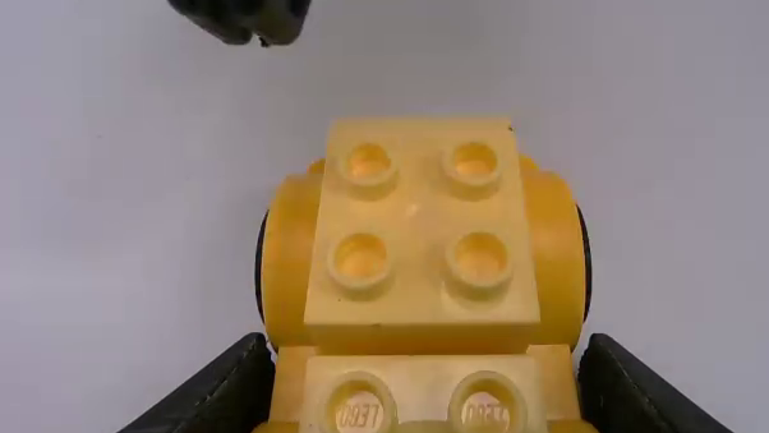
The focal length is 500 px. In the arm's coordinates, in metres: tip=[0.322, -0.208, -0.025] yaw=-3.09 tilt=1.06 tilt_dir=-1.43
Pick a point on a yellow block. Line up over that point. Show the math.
Yellow block: pixel (422, 268)
Spot straight below the gripper: (422, 364)
Offset right in the picture ≈ 0.004 m
Offset up in the picture ≈ 0.006 m
Picture right, in the arm's axes = (cos(yaw), sin(yaw)) = (cos(-3.09), sin(-3.09)) = (-0.999, -0.052)
Picture up, in the arm's axes = (-sin(yaw), cos(yaw)) = (0.052, -0.999)
Move = offset right × picture right + offset up × picture up = 0.004 × (-0.999, -0.052) + 0.006 × (0.052, -0.999) = (-0.004, -0.006) m
Goal = tip + move = (0.322, -0.208) + (-0.004, -0.006) = (0.318, -0.214) m
Length of the move = √((-0.004)² + (-0.006)²) = 0.007 m
Lined up before the move (within 0.02 m)? 0.007 < 0.02, so yes
